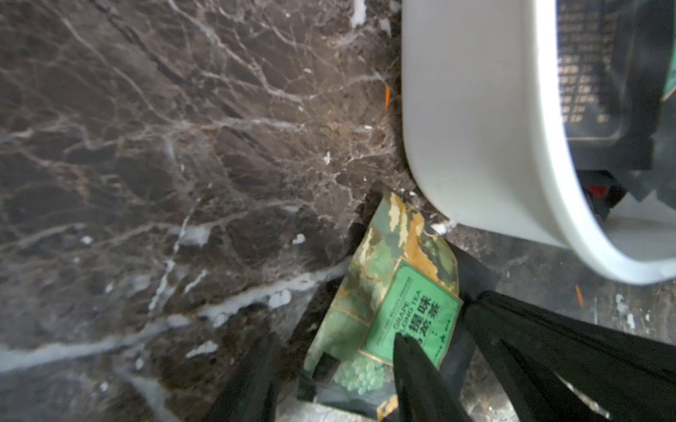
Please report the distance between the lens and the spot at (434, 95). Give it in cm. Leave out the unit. 8.9
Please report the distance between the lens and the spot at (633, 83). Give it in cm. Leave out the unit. 9.4
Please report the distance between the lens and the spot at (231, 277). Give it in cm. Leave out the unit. 9.3
